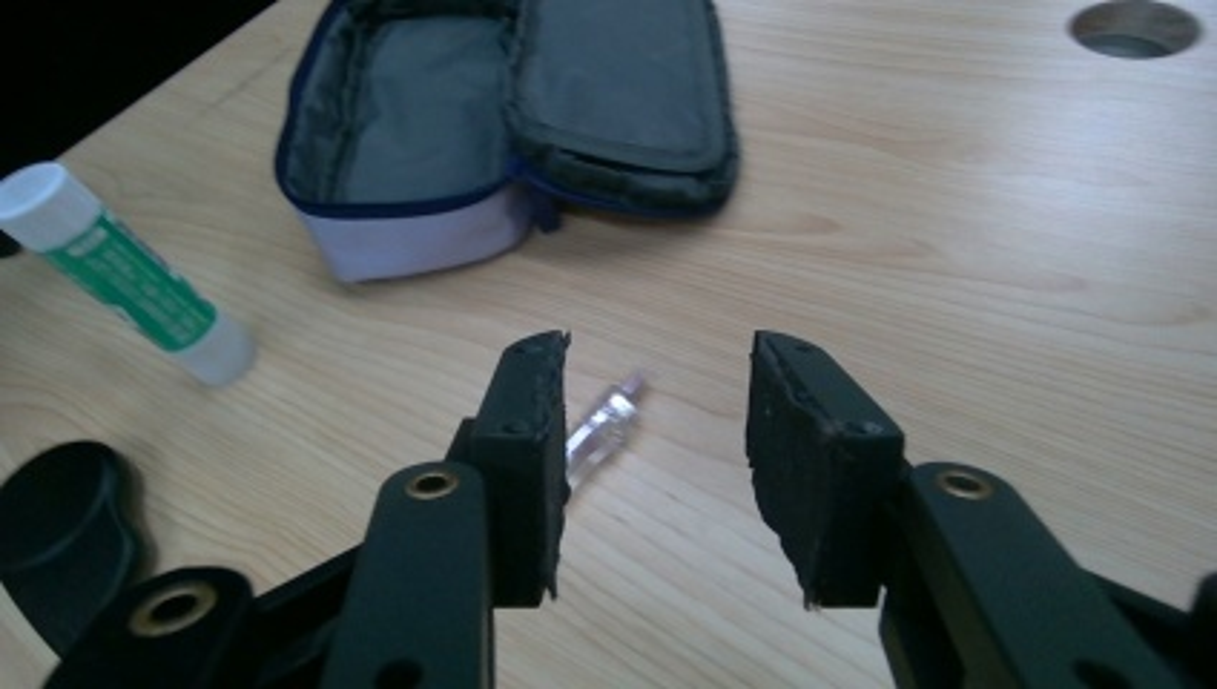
the green label at pixel <104, 259> aperture needed	2.2 centimeters
longest side of the green label at pixel <104, 259>	5.3 centimeters
the green label at pixel <104, 259> distance from viewpoint	20.3 centimeters
